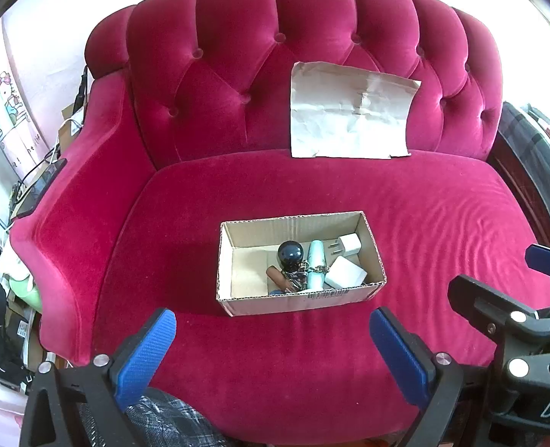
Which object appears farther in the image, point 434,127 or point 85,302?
point 434,127

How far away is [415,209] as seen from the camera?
1.392ft

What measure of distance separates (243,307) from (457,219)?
47.1cm

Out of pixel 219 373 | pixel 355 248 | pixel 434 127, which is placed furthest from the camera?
pixel 434 127

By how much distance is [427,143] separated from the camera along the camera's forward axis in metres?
0.535

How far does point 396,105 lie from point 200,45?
46.7 cm

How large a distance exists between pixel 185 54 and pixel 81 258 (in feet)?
1.542

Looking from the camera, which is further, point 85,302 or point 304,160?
point 304,160

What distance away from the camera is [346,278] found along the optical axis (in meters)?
0.341

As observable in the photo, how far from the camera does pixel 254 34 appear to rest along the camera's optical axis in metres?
0.370

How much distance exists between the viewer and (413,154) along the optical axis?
0.540 m

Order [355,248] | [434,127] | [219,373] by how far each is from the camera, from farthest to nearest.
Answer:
1. [434,127]
2. [355,248]
3. [219,373]

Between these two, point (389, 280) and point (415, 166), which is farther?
point (415, 166)

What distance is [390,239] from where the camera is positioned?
38.7 cm

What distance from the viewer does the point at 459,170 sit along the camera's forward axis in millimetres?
497

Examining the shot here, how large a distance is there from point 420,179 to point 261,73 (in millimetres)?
439

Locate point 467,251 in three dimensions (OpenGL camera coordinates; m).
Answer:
(0.384, -0.051, -0.350)

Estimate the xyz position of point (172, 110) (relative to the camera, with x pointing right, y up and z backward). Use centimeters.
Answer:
(-24.8, 27.7, -48.5)

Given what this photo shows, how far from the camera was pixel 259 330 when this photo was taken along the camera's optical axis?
312mm

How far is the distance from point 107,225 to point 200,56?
41.9 centimetres

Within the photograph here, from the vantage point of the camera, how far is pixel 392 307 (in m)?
0.312

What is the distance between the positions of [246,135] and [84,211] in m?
0.410

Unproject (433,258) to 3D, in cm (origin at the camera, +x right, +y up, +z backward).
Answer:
(28.9, -6.1, -35.3)
